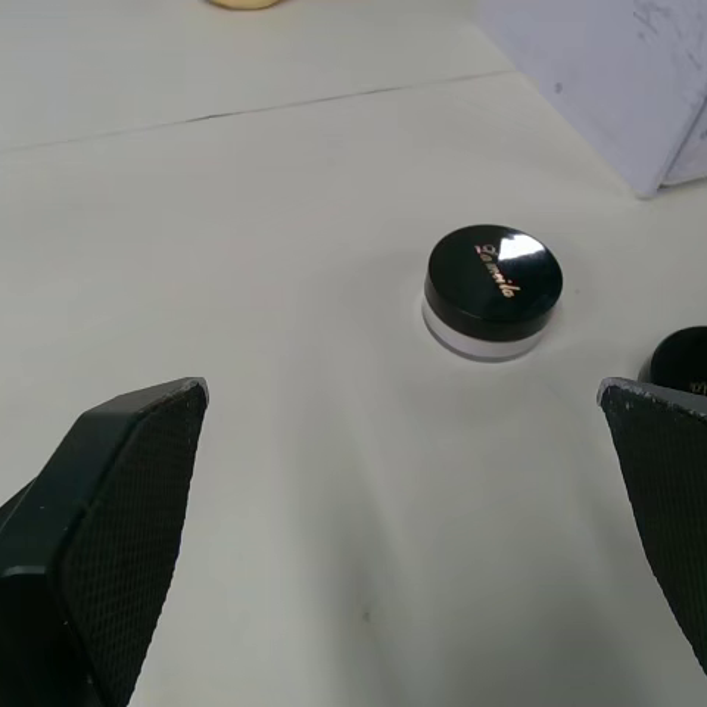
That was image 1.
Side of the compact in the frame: right.
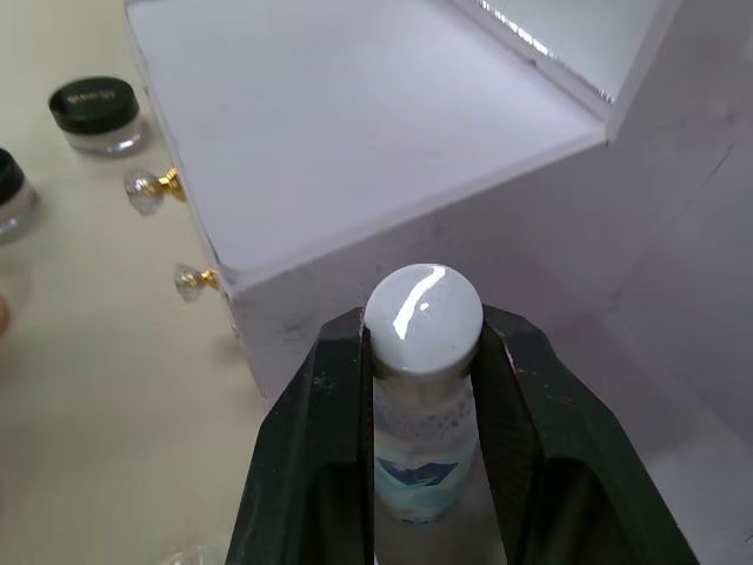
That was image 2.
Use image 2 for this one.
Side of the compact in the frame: left.
